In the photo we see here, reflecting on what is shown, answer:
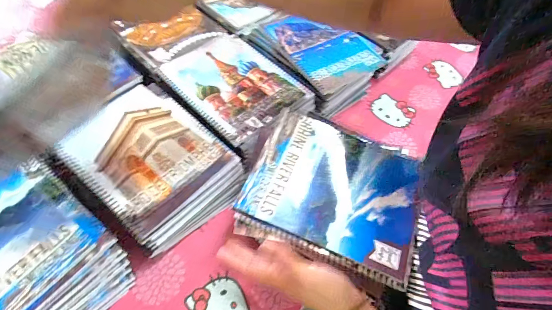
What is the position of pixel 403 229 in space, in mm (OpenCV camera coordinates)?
(144, 84, 348)

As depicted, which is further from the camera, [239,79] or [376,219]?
[239,79]

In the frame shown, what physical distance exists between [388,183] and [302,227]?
0.399ft

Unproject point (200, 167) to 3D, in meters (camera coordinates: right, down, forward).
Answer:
(-0.098, 0.016, 0.400)

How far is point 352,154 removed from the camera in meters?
0.385

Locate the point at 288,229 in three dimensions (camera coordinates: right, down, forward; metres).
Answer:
(0.014, 0.083, 0.344)

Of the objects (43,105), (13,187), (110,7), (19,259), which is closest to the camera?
(110,7)

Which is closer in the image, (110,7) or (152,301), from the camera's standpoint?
(110,7)

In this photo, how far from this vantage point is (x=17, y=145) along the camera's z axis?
398 millimetres

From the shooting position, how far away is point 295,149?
1.278ft

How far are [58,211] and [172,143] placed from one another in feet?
0.492

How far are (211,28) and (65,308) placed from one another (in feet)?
1.527

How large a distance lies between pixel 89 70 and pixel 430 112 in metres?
0.602

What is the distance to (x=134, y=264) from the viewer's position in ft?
1.328

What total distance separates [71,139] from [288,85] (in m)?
0.316

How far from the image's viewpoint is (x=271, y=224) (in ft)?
1.138

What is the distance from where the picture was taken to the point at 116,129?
1.408 feet

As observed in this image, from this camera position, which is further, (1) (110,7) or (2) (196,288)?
(2) (196,288)

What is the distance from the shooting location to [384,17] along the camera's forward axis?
1.082 ft

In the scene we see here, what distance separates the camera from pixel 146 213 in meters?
0.362

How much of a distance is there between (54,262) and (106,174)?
10.9 cm

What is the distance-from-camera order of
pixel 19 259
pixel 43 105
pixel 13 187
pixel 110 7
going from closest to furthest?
pixel 110 7 → pixel 19 259 → pixel 13 187 → pixel 43 105

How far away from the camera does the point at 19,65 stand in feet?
1.528
